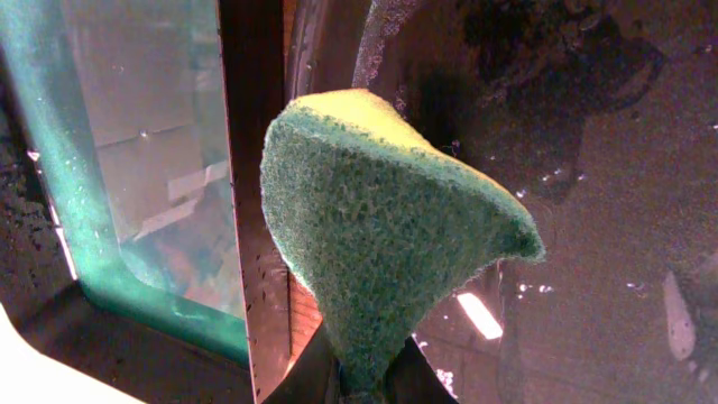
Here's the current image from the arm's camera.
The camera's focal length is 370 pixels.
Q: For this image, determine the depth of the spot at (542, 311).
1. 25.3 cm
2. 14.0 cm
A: 2.
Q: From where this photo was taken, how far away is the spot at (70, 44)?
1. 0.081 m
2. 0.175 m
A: 2.
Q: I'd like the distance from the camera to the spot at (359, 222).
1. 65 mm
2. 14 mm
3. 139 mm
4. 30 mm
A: 1.
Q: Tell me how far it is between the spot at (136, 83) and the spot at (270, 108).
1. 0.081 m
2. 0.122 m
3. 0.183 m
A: 1.
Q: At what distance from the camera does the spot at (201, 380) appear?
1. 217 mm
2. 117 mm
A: 1.
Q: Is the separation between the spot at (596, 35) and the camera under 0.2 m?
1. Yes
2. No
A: 1.
